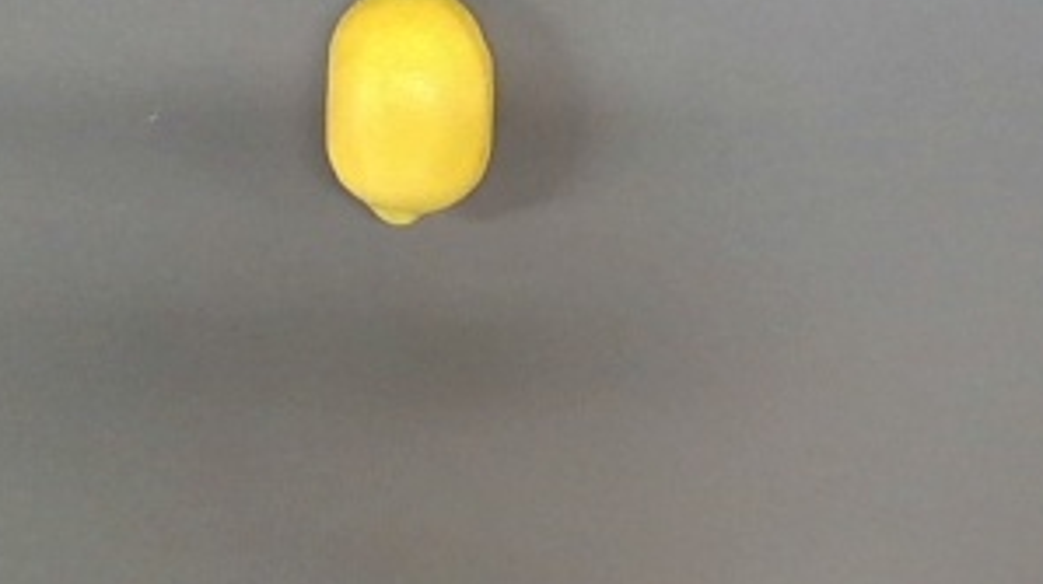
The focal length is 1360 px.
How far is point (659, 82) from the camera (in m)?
0.532
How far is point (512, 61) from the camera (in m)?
0.533
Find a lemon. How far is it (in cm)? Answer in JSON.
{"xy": [411, 57], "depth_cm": 47.4}
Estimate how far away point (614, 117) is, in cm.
53.6
